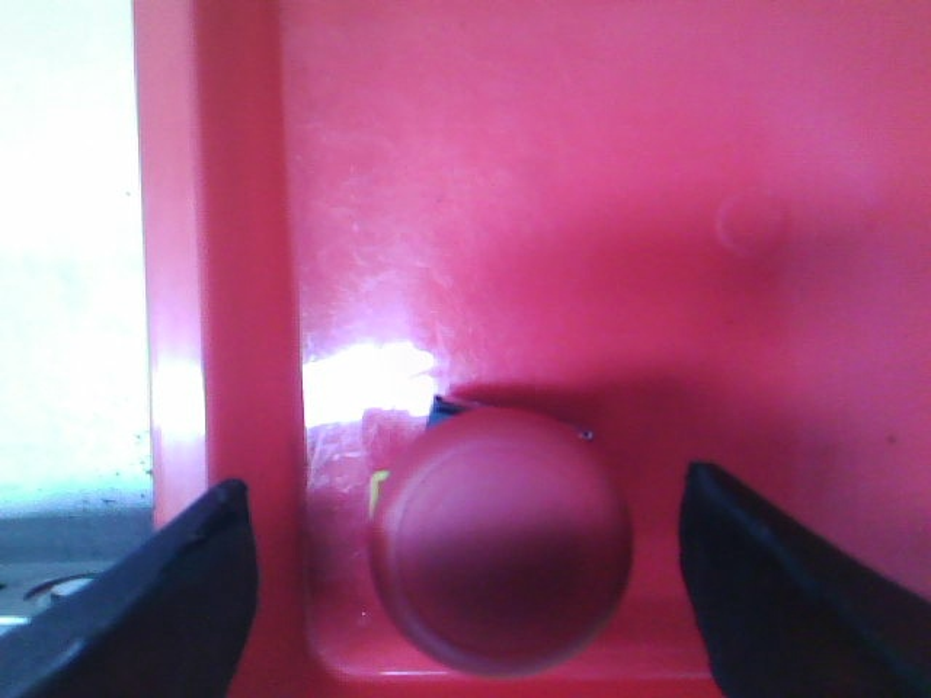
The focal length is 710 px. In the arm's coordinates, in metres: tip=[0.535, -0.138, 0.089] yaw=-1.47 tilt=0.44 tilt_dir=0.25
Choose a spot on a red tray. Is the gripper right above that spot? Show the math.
Red tray: pixel (634, 221)
Spot straight below the gripper: (479, 528)
Offset right in the picture ≈ 0.037 m
Offset up in the picture ≈ 0.064 m
Picture right, in the arm's axes = (cos(yaw), sin(yaw)) = (cos(-1.47), sin(-1.47)) = (0.101, -0.995)
Picture up, in the arm's axes = (-sin(yaw), cos(yaw)) = (0.995, 0.101)
Move = offset right · picture right + offset up · picture up = 0.037 · (0.101, -0.995) + 0.064 · (0.995, 0.101) = (0.067, -0.030) m
Target = tip + move = (0.535, -0.138) + (0.067, -0.030) = (0.602, -0.168) m
Length of the move = √(0.067² + (-0.030)²) = 0.073 m
Lined up (within 0.02 m)? 0.073 ≥ 0.02, so no
